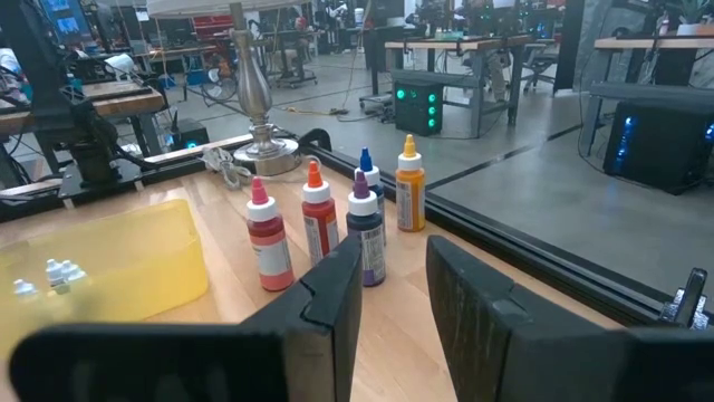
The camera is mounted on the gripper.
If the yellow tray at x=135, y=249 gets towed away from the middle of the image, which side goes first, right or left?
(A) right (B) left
(B) left
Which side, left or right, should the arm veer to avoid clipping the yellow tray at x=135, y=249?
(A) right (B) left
(A) right
